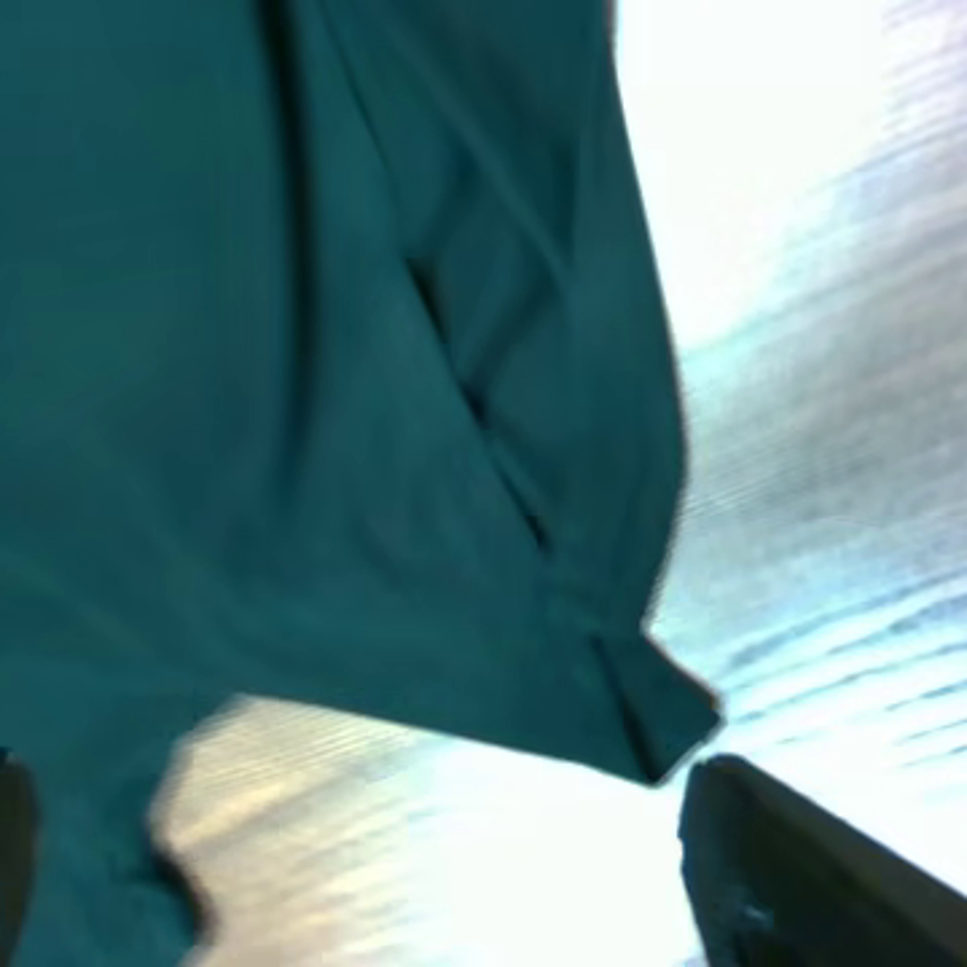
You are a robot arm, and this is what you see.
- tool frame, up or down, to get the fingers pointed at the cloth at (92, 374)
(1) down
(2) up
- (1)
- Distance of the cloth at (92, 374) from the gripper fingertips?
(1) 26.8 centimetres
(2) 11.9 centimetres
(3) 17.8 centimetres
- (1)
